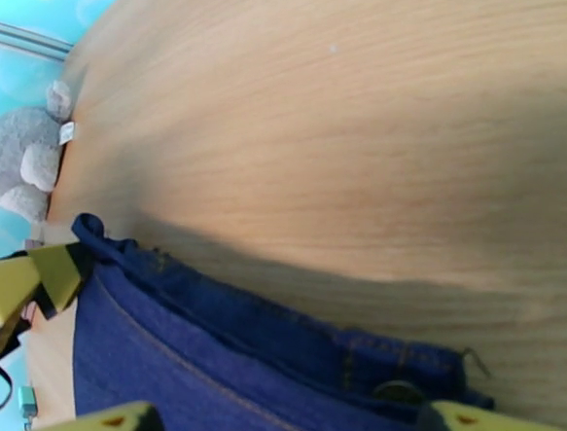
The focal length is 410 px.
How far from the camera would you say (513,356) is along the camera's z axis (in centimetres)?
11.1

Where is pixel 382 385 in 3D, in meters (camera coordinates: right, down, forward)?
(0.032, 0.055, 0.121)

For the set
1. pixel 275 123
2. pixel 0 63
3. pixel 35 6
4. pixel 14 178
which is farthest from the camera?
pixel 0 63

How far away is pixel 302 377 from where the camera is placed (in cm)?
13.9

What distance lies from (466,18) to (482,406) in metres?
0.143

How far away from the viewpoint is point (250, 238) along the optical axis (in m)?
0.204

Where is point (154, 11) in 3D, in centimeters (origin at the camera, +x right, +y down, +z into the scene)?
(-13.0, -20.4, 35.6)

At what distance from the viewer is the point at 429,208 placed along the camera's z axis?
14.1cm

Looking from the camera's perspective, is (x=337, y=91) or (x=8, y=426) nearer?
(x=337, y=91)

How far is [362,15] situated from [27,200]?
1.592ft

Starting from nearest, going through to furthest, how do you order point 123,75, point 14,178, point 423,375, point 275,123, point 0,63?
point 423,375 → point 275,123 → point 123,75 → point 14,178 → point 0,63

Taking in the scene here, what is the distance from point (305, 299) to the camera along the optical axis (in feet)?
0.571

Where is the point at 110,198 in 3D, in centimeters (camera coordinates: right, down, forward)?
(-15.2, -1.5, 33.7)

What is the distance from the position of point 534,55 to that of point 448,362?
0.110 m

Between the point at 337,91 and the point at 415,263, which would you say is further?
the point at 337,91

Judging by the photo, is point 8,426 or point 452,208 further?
point 8,426

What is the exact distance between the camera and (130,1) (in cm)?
42.2

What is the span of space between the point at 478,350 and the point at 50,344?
510 millimetres

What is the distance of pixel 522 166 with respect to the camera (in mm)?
119

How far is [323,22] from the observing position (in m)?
0.192

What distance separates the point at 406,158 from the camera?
0.495ft

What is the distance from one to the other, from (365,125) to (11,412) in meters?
0.814

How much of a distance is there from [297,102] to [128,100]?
0.714ft
